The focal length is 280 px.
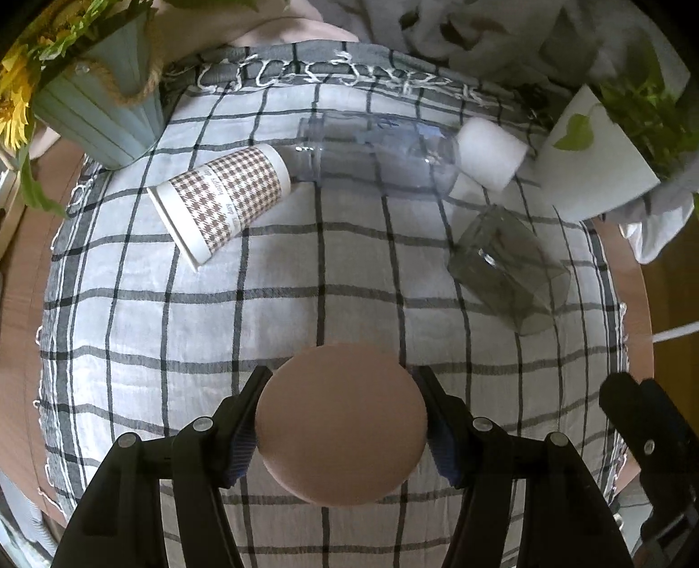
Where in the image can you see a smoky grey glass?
(508,269)

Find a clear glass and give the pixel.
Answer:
(372, 147)

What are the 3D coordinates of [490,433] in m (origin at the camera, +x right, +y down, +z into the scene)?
(0.042, 0.043, 0.066)

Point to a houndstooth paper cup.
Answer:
(219, 201)

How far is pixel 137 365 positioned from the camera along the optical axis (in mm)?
160

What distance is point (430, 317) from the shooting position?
200mm

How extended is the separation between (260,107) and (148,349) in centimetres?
25.3

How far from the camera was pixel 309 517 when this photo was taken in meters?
0.147

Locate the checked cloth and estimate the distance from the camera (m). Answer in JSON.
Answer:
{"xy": [300, 274], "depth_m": 0.195}

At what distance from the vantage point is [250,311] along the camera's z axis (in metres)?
0.183

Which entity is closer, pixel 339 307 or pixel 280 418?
pixel 280 418

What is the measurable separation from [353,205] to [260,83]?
205 millimetres

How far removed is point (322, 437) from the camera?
7.7cm

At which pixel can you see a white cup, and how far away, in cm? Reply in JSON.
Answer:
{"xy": [490, 154], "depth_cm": 20.7}

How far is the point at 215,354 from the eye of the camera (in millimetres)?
172

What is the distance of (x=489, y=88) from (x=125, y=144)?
17.11 inches

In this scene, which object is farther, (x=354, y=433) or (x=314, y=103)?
(x=314, y=103)

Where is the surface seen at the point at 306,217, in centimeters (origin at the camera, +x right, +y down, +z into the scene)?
(-3.3, -5.1, 20.8)

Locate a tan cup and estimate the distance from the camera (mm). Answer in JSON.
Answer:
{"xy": [341, 423], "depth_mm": 79}

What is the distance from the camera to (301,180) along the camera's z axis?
0.216m

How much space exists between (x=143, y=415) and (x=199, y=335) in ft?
0.275

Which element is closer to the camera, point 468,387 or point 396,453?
point 396,453

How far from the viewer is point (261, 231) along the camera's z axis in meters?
0.200
